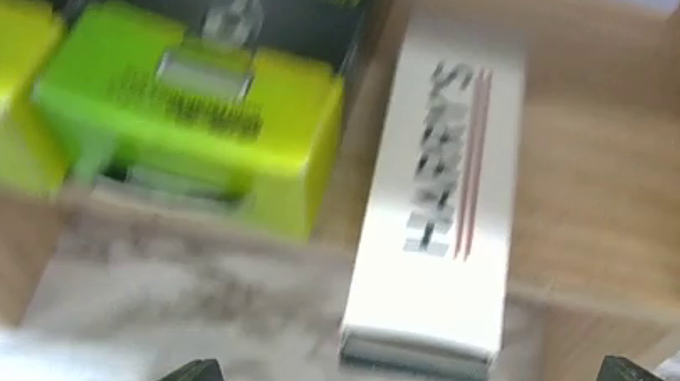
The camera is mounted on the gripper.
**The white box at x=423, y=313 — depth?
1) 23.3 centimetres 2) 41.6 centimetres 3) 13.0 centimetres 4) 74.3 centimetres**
1) 23.3 centimetres

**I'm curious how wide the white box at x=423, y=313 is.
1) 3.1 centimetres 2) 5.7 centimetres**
2) 5.7 centimetres

